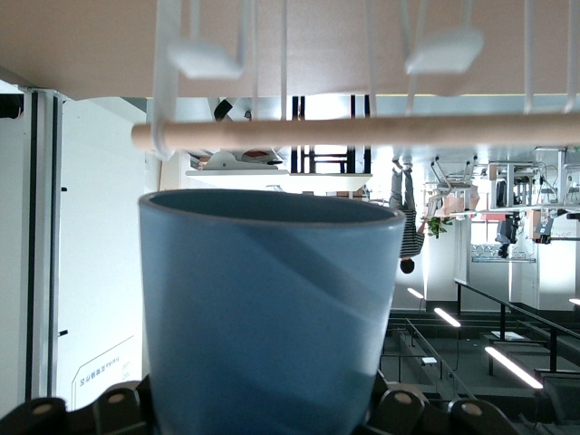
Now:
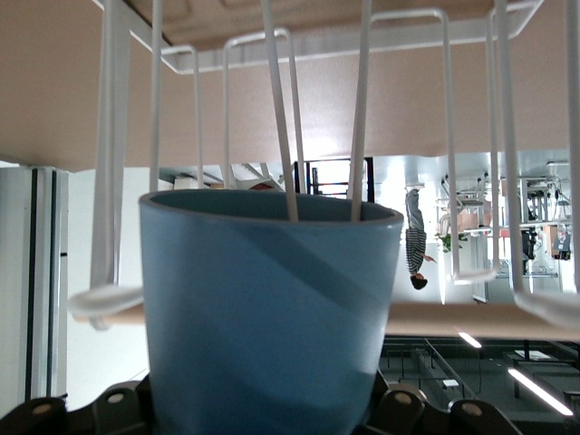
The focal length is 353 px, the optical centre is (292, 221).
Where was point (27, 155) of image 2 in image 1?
[29, 71]
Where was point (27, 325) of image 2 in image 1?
[26, 256]
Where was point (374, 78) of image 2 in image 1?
out of view
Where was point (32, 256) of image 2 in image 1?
[31, 186]
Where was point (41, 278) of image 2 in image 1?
[40, 209]
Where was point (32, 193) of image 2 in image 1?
[30, 120]
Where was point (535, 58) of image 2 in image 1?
out of view
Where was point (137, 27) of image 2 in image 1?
out of view
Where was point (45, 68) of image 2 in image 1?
out of view
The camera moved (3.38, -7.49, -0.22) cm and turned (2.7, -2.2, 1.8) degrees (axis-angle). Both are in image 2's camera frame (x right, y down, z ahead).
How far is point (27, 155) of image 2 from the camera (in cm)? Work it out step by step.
Same point in image 1: (29, 71)
Lens distortion: small
Corrected for the turn = (29, 71) rotated by (-2.7, 2.2, -1.8) degrees = (50, 102)
Parallax in y = 102 - 155 = -53 px
Pixels from centre = 102 - 221 = -119 px
Depth = (focal length × move down - pixels from centre × move ahead) / parallax = (353 × (-7.49) - (-119) × (-0.22)) / (-53) = (-2643.97 - 26.18) / (-53) = -2670.15 / (-53) = 50.4 cm
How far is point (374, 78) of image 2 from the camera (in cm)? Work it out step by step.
Same point in image 1: out of view, so can't triangulate
Depth by eye ≈ 28.5 cm
